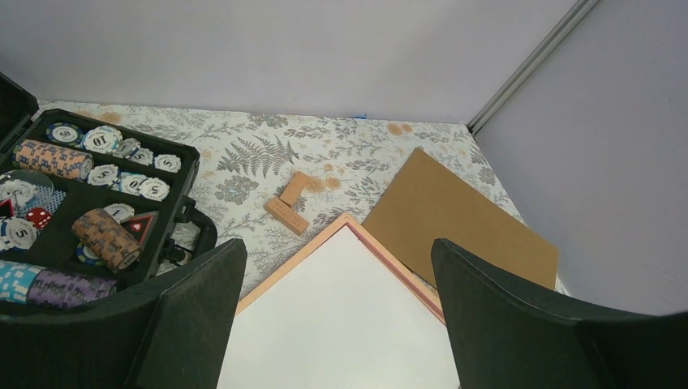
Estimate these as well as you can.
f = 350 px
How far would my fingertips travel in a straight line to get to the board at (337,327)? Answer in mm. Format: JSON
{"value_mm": 400}

